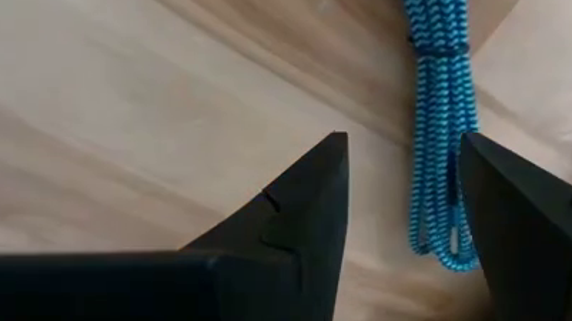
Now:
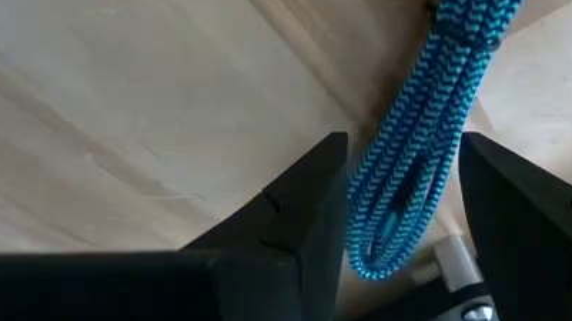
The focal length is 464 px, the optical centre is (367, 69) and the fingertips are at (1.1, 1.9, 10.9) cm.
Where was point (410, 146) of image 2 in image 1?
[437, 146]
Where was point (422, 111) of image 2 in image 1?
[435, 116]
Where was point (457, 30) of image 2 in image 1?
[430, 49]
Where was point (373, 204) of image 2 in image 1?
[434, 198]
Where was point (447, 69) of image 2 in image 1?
[436, 78]
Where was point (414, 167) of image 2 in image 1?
[450, 163]
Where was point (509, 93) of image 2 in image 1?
[516, 79]
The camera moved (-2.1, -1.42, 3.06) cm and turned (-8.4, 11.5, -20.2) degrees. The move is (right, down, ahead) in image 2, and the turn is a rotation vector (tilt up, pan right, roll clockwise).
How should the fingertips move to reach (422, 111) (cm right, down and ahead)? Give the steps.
In image 1: (435, 116)
Lens distortion: small
Corrected for the turn = (435, 116) rotated by (8.4, -11.5, 20.2) degrees = (335, 53)
Disparity in x = 335 - 422 = -87 px
Pixels from centre = 335 - 367 = -32 px
Depth = (focal length * move right - pixels from centre * move ahead) / disparity = (464 * (-2.1) - (-32) * 3.06) / (-87) = (-974.4 - (-97.92)) / (-87) = -876.48 / (-87) = 10.1 cm
Right of the camera = (x - centre x) * depth / focal length = (422 - 367) * 10.1 / 464 = 1.2 cm
Down from the camera = (y - centre y) * depth / focal length = (111 - 69) * 10.1 / 464 = 0.9 cm
Offset = (right, down, depth) - fingertips = (1.2, 0.9, 10.1) - (1.1, 1.9, 10.9) = (0.1, -1.0, -0.8) cm
Would closing now pinch that exact spot? maybe
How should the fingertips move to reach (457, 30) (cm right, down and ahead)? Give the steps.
In image 1: (430, 49)
Lens distortion: small
Corrected for the turn = (430, 49) rotated by (8.4, -11.5, 20.2) degrees = (353, -11)
Disparity in x = 353 - 457 = -104 px
Pixels from centre = 353 - 367 = -14 px
Depth = (focal length * move right - pixels from centre * move ahead) / disparity = (464 * (-2.1) - (-14) * 3.06) / (-104) = (-974.4 - (-42.84)) / (-104) = -931.56 / (-104) = 9.0 cm
Right of the camera = (x - centre x) * depth / focal length = (457 - 367) * 9.0 / 464 = 1.7 cm
Down from the camera = (y - centre y) * depth / focal length = (30 - 69) * 9.0 / 464 = -0.8 cm
Offset = (right, down, depth) - fingertips = (1.7, -0.8, 9.0) - (1.1, 1.9, 10.9) = (0.6, -2.7, -1.9) cm
Would closing now pinch that exact spot? no
